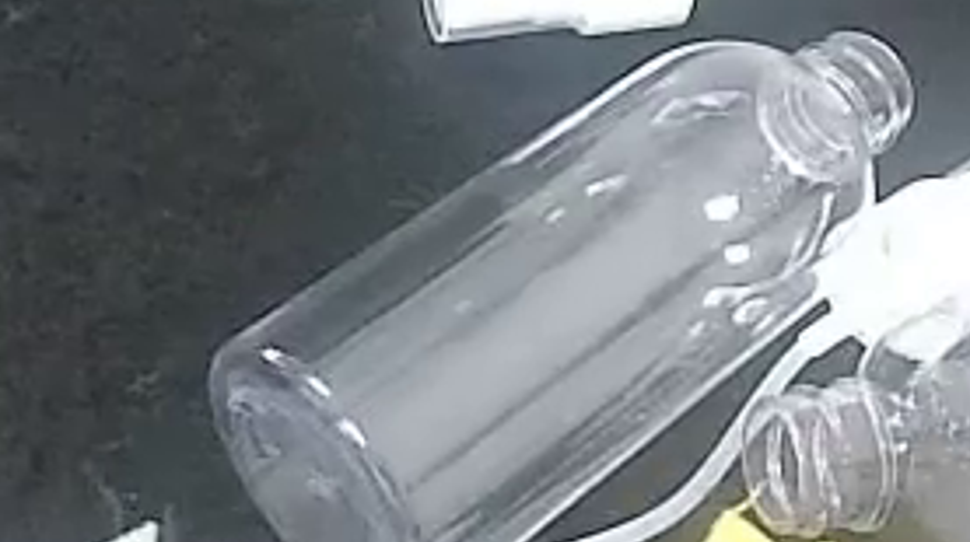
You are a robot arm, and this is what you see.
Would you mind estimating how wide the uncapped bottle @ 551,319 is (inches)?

1.6

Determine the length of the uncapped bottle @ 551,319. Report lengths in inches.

4.4

